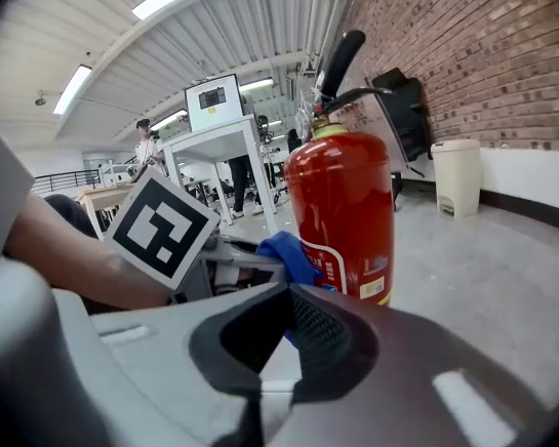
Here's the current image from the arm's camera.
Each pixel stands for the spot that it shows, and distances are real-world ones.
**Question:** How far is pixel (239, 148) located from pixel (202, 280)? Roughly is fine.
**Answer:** approximately 131 centimetres

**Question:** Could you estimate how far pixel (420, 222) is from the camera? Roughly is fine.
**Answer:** approximately 64 centimetres

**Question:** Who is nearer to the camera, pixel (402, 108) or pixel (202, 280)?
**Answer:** pixel (202, 280)

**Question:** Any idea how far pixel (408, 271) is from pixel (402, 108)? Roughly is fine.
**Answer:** approximately 133 centimetres

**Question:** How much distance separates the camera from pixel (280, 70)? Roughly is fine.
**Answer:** approximately 255 centimetres

